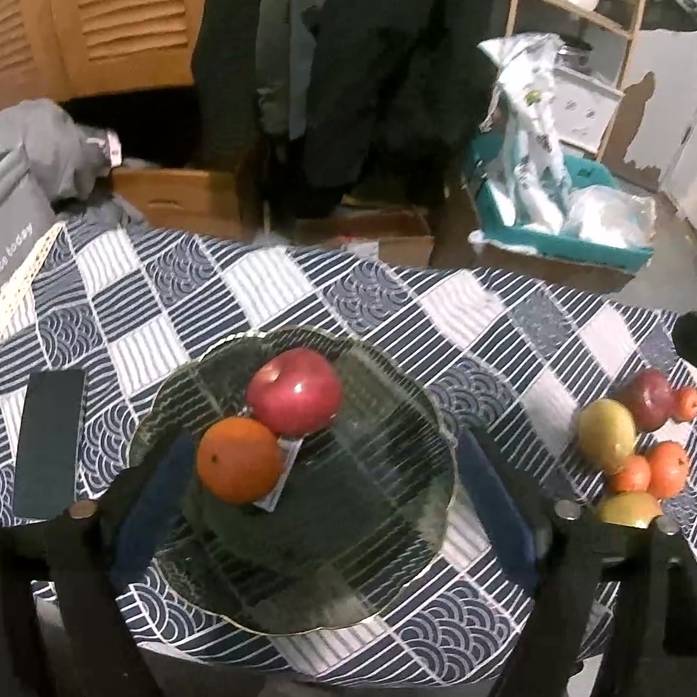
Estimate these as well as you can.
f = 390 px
the red apple at pixel (293, 395) real width	7.2 cm
depth to the bowl at pixel (356, 524)	28.1 cm
